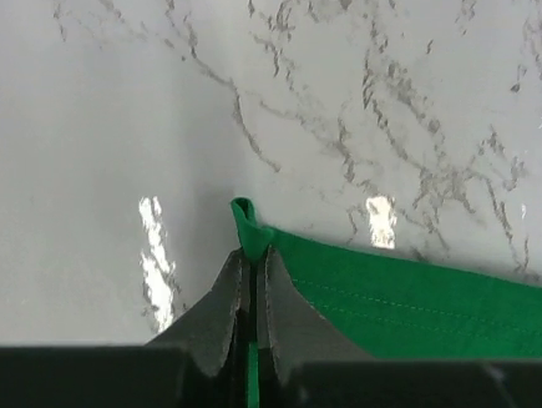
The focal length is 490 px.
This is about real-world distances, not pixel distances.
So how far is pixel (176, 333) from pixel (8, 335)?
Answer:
9.9 centimetres
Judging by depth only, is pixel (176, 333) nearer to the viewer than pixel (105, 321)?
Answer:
yes
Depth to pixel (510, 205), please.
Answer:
15.5 centimetres
